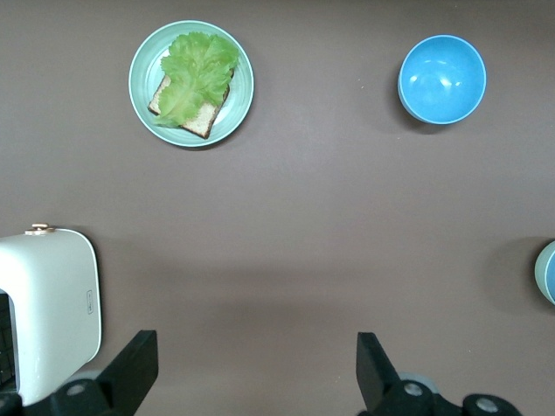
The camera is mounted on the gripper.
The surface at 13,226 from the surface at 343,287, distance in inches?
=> Approximately 22.6 inches.
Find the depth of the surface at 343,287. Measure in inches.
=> Approximately 22.8 inches.
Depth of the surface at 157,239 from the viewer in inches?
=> Approximately 22.7 inches.
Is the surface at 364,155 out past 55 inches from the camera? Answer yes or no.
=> No.
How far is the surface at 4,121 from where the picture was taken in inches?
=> Approximately 22.2 inches.
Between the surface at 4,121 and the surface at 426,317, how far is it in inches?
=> Approximately 31.0 inches.
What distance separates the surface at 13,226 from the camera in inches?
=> Approximately 22.7 inches.
